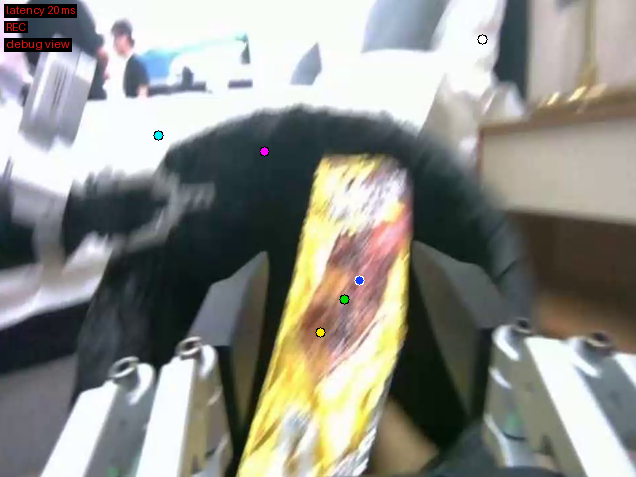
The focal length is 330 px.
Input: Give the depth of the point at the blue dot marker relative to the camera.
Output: 21.5 cm
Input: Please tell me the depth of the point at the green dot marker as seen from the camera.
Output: 20.9 cm
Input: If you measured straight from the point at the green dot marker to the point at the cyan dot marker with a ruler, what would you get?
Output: 57.8 cm
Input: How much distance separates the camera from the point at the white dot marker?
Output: 102.2 cm
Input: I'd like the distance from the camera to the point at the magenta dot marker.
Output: 27.9 cm
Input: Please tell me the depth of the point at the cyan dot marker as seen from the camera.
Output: 64.5 cm
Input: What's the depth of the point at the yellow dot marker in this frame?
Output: 19.8 cm
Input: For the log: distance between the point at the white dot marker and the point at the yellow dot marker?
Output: 109.9 cm
